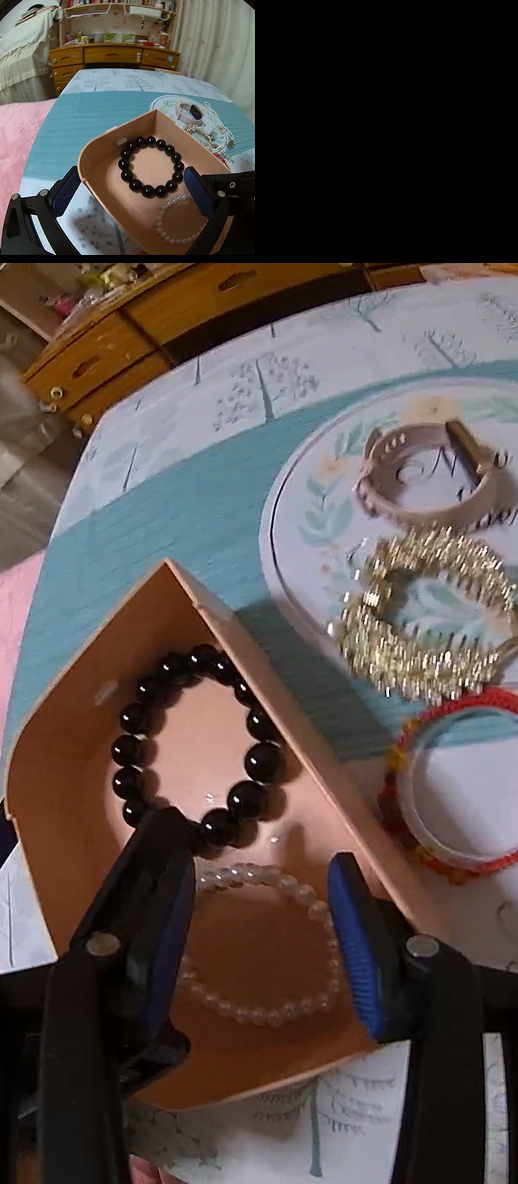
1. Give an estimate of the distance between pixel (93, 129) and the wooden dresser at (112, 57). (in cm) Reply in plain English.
It's about 92.0 cm.
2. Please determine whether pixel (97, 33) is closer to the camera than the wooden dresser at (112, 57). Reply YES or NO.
NO
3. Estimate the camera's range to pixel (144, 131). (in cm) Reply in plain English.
About 17.7 cm from the camera.
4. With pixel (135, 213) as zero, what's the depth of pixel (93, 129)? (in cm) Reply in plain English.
9.2 cm, approximately.
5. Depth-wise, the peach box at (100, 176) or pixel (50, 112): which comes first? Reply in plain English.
Looks like the peach box at (100, 176).
